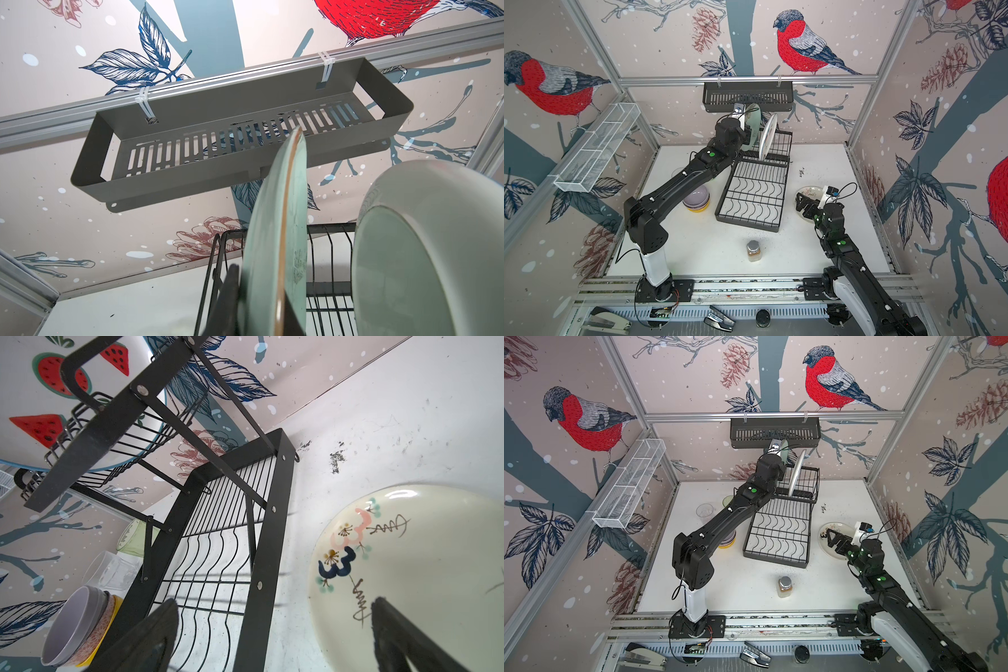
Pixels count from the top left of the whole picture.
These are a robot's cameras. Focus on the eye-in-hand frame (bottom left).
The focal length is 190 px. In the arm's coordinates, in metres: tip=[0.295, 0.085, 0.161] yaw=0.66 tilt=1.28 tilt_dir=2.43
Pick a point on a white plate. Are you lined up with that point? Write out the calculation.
White plate: pixel (449, 560)
Going straight down, the gripper lands at: (358, 645)
Gap right in the image ≈ 0.097 m
Gap up in the image ≈ 0.051 m
Image right, in the arm's axes = (cos(yaw), sin(yaw)) = (cos(0.66), sin(0.66)) = (0.790, 0.613)
Image up, in the arm's axes = (-sin(yaw), cos(yaw)) = (-0.613, 0.790)
Move = gap right · image right + gap up · image up = 0.097 · (0.790, 0.613) + 0.051 · (-0.613, 0.790) = (0.045, 0.100) m
Goal = tip + move = (0.295, 0.085) + (0.045, 0.100) = (0.340, 0.185) m
Distance to move = √(0.045² + 0.100²) = 0.110 m
Lined up (within 0.02 m)? 0.110 ≥ 0.02, so no
